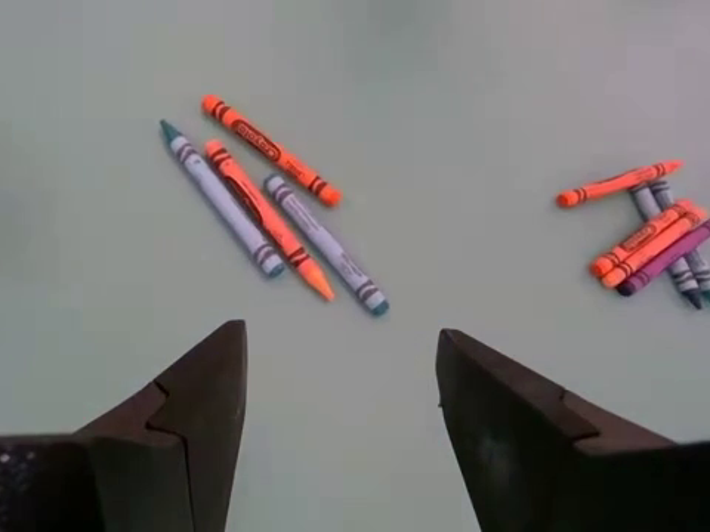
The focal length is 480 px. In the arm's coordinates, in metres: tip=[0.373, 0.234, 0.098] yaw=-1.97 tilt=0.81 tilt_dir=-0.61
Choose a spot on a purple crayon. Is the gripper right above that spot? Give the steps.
Purple crayon: pixel (685, 244)
Spot straight below the gripper: (278, 407)
Gap right in the picture ≈ 0.233 m
Gap up in the picture ≈ 0.096 m
Picture right, in the arm's axes = (cos(yaw), sin(yaw)) = (cos(-1.97), sin(-1.97)) = (-0.389, -0.921)
Picture up, in the arm's axes = (-sin(yaw), cos(yaw)) = (0.921, -0.389)
Move = gap right · picture right + gap up · picture up = 0.233 · (-0.389, -0.921) + 0.096 · (0.921, -0.389) = (-0.002, -0.252) m
Target = tip + move = (0.373, 0.234) + (-0.002, -0.252) = (0.371, -0.018) m
Distance to move = √((-0.002)² + (-0.252)²) = 0.252 m
Lined up (within 0.02 m)? 0.252 ≥ 0.02, so no
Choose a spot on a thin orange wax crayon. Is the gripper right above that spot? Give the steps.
Thin orange wax crayon: pixel (593, 191)
Spot straight below the gripper: (278, 407)
Gap right in the picture ≈ 0.182 m
Gap up in the picture ≈ 0.127 m
Picture right, in the arm's axes = (cos(yaw), sin(yaw)) = (cos(-1.97), sin(-1.97)) = (-0.389, -0.921)
Picture up, in the arm's axes = (-sin(yaw), cos(yaw)) = (0.921, -0.389)
Move = gap right · picture right + gap up · picture up = 0.182 · (-0.389, -0.921) + 0.127 · (0.921, -0.389) = (0.046, -0.217) m
Target = tip + move = (0.373, 0.234) + (0.046, -0.217) = (0.419, 0.017) m
Distance to move = √(0.046² + (-0.217)²) = 0.222 m
Lined up (within 0.02 m)? 0.222 ≥ 0.02, so no
